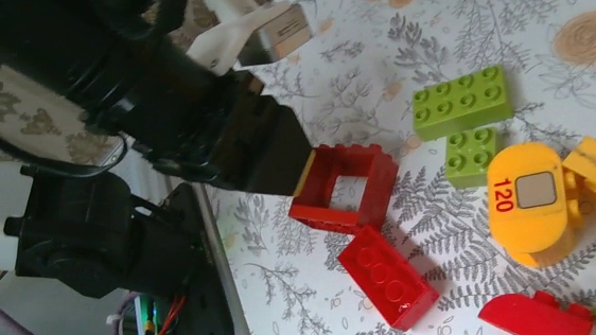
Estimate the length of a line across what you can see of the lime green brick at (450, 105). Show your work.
Physical span: about 6.3 cm
Edges: (413, 116), (506, 90)
Span in the image = sqrt((506 - 413)^2 + (116 - 90)^2) = 97 px
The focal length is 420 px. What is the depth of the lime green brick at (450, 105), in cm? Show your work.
Depth = focal length * physical span / span in the image = 420 * 6.3 / 97 = 27.3 cm
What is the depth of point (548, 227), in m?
0.20
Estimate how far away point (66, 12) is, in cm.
17.3
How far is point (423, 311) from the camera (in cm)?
25.0
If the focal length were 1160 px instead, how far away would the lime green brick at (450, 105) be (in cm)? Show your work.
Depth = focal length * physical span / span in the image = 1160 * 6.3 / 97 = 75.3 cm
